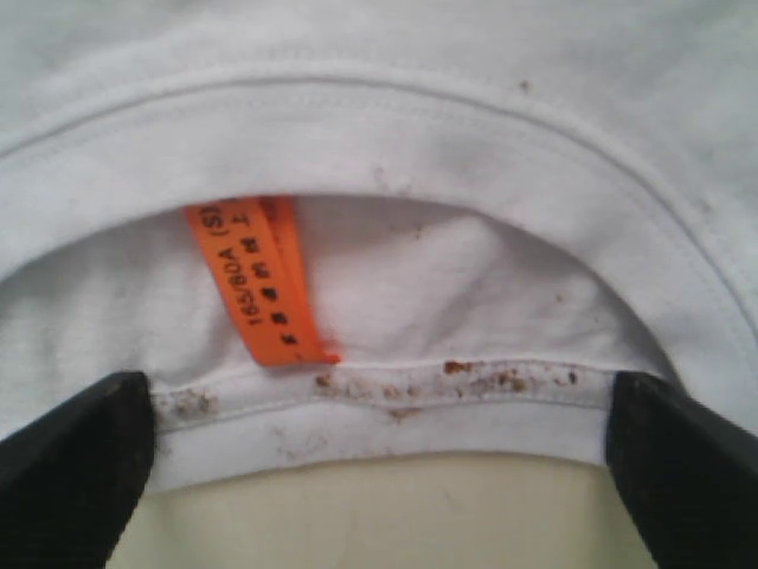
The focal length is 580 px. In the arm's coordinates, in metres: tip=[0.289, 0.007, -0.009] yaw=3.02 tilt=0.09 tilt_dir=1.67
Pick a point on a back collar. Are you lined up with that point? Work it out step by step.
Back collar: pixel (391, 409)
Where the gripper would land: (384, 413)
Error right in the image: about 0.001 m
Error up in the image: about 0.003 m
Image right, in the arm's axes = (cos(yaw), sin(yaw)) = (cos(3.02), sin(3.02)) = (-0.993, 0.121)
Image up, in the arm's axes = (-sin(yaw), cos(yaw)) = (-0.121, -0.993)
Move = error right * image right + error up * image up = 0.001 * (-0.993, 0.121) + 0.003 * (-0.121, -0.993) = (-0.001, -0.003) m
Goal = tip + move = (0.289, 0.007) + (-0.001, -0.003) = (0.288, 0.004) m
Length of the move = sqrt((-0.001)^2 + (-0.003)^2) = 0.003 m
Lined up (within 0.02 m)? 0.003 < 0.02, so yes
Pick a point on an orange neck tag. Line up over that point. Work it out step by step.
Orange neck tag: pixel (267, 285)
Where the gripper would land: (384, 413)
Error right in the image: about -0.021 m
Error up in the image: about 0.032 m
Image right, in the arm's axes = (cos(yaw), sin(yaw)) = (cos(3.02), sin(3.02)) = (-0.993, 0.121)
Image up, in the arm's axes = (-sin(yaw), cos(yaw)) = (-0.121, -0.993)
Move = error right * image right + error up * image up = -0.021 * (-0.993, 0.121) + 0.032 * (-0.121, -0.993) = (0.017, -0.034) m
Goal = tip + move = (0.289, 0.007) + (0.017, -0.034) = (0.306, -0.027) m
Length of the move = sqrt(0.017^2 + (-0.034)^2) = 0.038 m
Lined up to begin with (within 0.02 m)? 0.038 >= 0.02, so no
